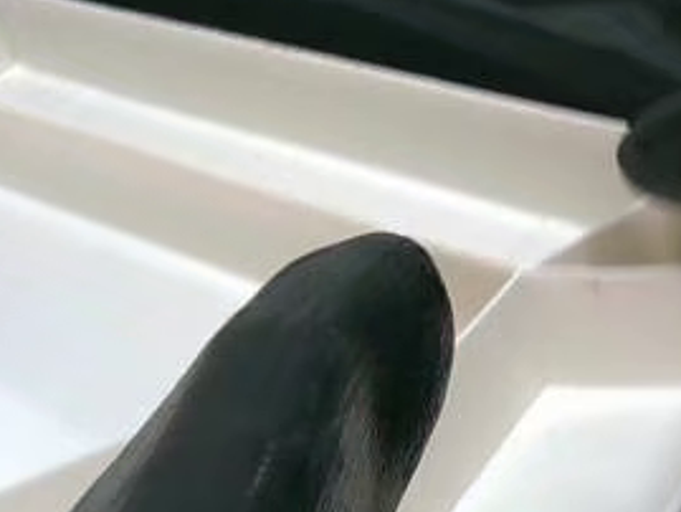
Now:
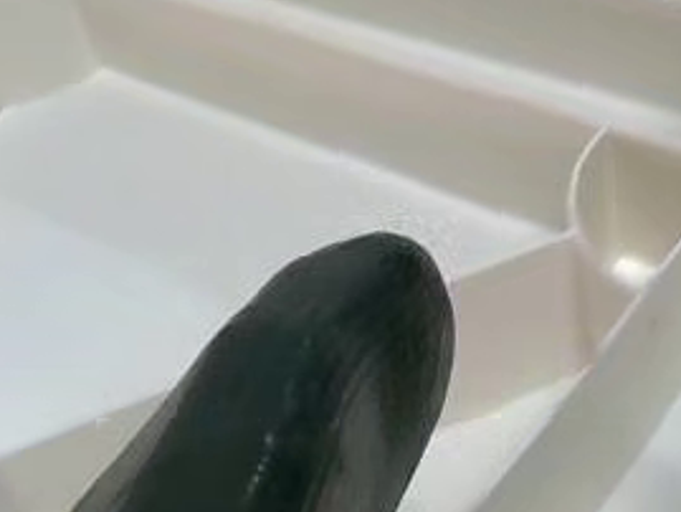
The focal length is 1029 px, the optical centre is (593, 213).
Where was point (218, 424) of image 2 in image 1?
on the gripper
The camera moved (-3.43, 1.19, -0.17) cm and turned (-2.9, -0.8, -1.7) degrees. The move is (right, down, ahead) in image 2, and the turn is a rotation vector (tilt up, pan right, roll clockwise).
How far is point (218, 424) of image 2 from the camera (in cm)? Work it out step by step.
Match in image 1: it moves with the camera, so can't triangulate
Depth ~ 6.5 cm
